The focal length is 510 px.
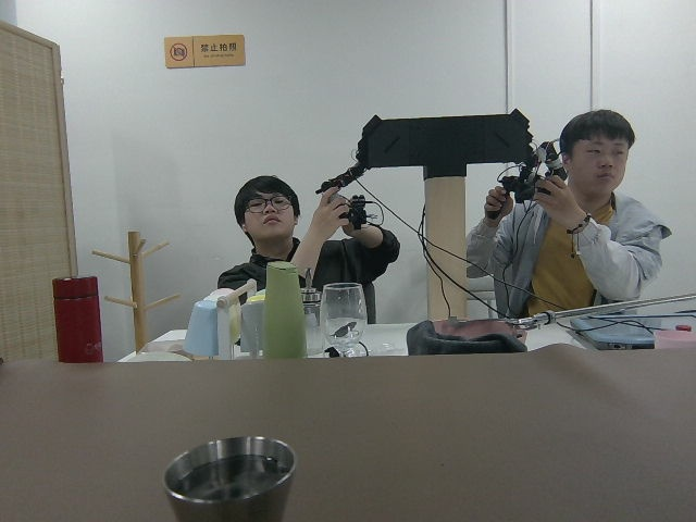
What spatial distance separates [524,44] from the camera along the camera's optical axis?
2.51m

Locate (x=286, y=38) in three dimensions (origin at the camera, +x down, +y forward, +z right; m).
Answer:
(-1.115, 2.500, -0.307)

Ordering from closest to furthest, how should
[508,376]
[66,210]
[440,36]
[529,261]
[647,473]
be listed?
[647,473] < [508,376] < [529,261] < [66,210] < [440,36]

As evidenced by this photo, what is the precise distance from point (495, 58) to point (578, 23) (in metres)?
0.44

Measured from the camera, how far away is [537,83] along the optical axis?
2525 mm

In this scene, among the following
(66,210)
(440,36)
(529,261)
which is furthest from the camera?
(440,36)

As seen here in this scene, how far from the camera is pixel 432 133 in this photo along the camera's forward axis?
127.2 cm

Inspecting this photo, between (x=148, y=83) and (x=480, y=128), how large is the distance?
6.258 feet

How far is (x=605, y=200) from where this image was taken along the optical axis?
1468mm

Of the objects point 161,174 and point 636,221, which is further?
point 161,174

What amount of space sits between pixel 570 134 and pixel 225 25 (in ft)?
5.93

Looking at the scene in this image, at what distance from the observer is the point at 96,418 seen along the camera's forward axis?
0.53 m

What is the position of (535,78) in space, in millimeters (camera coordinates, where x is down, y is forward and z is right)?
(-925, 2523, 933)

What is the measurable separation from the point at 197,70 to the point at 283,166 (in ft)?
2.09

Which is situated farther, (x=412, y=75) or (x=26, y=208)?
(x=412, y=75)

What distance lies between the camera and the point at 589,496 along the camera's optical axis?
35.7cm

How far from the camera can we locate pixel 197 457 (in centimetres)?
34.4

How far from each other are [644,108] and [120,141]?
2.63 m

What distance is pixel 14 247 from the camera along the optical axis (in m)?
1.57

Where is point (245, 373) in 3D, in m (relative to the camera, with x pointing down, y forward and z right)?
(0.145, 0.668, -0.137)

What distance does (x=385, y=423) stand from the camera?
0.49 meters

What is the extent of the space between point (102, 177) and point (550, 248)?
2.15 metres
